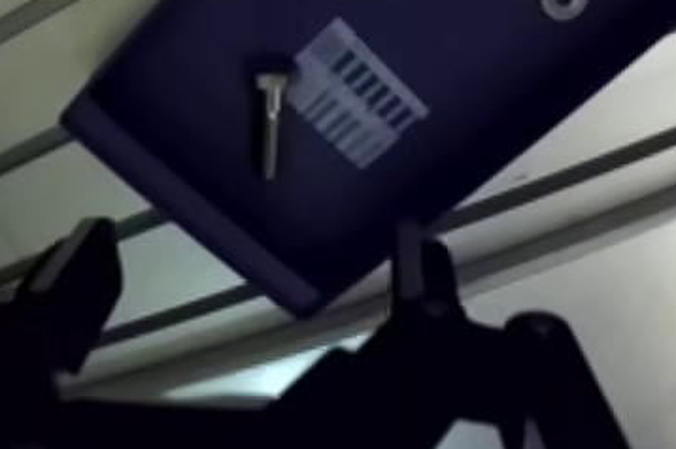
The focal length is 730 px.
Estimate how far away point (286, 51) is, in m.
0.259
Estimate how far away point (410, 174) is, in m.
0.283
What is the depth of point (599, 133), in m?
0.285
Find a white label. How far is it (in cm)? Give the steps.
Pixel: (350, 97)
Opposite edges: (305, 49), (393, 142)
Size in the image = sqrt((393 - 305)^2 + (142 - 49)^2) = 128 px
Actual size ≈ 4.9 cm
Depth = focal length * actual size / size in the image = 730 * 4.9 / 128 = 27.9 cm
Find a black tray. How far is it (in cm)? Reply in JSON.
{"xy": [446, 72], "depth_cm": 26.5}
